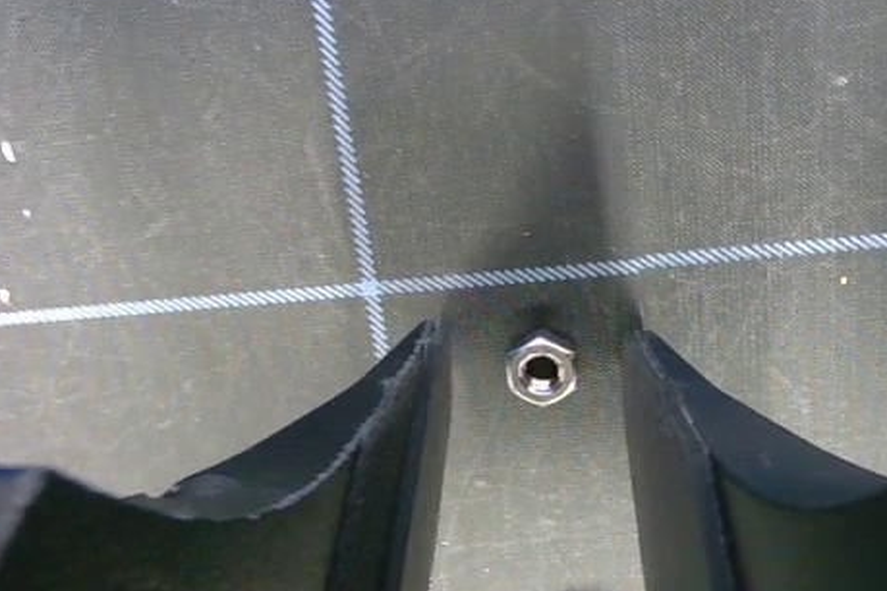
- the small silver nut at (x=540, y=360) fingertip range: 6 mm.
